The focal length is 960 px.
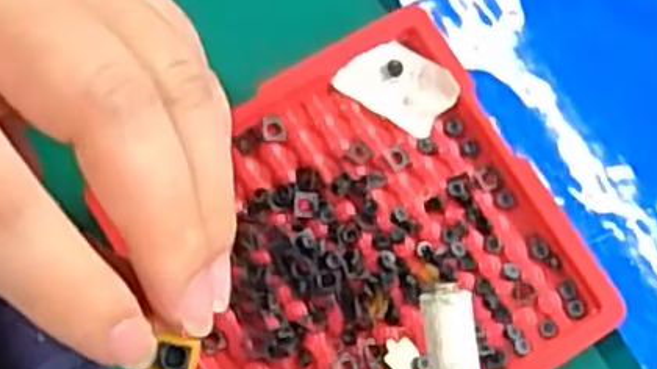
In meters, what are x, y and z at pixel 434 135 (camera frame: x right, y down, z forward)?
(0.028, -0.013, 0.255)

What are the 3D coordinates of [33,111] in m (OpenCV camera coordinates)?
(-0.049, -0.012, 0.168)

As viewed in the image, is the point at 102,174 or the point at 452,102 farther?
the point at 452,102

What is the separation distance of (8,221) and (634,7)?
0.183 m

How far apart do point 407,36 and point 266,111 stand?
0.043m

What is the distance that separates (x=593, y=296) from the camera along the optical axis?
23.6cm

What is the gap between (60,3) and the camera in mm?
173

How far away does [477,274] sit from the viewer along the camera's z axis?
242mm

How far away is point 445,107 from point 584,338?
71mm

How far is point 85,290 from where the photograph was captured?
0.540ft

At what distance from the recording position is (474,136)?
0.830 feet

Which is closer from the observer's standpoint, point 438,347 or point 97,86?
point 97,86

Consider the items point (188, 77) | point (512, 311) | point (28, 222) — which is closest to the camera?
point (28, 222)

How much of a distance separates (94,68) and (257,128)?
0.091m

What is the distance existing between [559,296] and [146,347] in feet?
0.365

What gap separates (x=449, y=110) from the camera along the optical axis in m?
0.253

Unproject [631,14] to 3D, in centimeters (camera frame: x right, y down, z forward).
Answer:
(8.5, -4.8, 26.7)

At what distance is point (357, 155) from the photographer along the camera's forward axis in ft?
0.829

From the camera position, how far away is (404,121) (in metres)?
0.257

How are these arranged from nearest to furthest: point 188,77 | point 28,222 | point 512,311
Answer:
point 28,222 < point 188,77 < point 512,311

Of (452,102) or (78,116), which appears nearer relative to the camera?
(78,116)

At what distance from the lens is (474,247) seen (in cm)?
24.4
